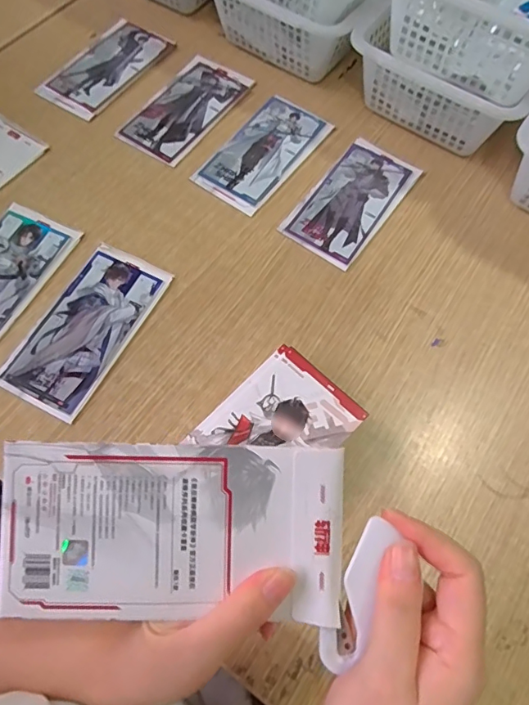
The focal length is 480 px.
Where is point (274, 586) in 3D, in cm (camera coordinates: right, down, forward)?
(0.5, 10.8, 22.2)

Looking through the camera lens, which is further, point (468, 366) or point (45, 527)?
point (468, 366)

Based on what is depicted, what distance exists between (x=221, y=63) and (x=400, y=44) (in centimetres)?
23.3

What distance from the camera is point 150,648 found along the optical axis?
225 mm

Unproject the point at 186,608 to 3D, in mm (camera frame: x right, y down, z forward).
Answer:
(-37, 122, 228)

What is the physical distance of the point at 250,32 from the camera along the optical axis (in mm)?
569

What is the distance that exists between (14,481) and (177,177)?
1.260ft

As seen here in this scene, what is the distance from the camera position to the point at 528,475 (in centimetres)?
39.9

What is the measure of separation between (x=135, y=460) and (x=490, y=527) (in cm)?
29.8

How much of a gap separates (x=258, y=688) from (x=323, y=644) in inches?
5.66

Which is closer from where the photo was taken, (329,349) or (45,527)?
(45,527)

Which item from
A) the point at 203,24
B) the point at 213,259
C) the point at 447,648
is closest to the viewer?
the point at 447,648

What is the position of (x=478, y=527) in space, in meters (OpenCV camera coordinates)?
(0.170, 0.139, 0.380)

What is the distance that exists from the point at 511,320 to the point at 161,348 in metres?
0.333

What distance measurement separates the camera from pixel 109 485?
22.8 centimetres

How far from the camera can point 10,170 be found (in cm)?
51.1

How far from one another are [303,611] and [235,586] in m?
0.034

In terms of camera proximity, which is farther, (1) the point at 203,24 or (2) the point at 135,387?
(1) the point at 203,24

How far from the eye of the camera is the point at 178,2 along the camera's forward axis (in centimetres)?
61.3

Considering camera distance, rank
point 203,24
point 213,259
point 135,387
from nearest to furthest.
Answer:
point 135,387
point 213,259
point 203,24

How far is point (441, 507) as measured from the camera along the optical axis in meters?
0.385

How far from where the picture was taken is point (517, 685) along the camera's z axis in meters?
0.336

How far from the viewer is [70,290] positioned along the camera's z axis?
45.0 centimetres
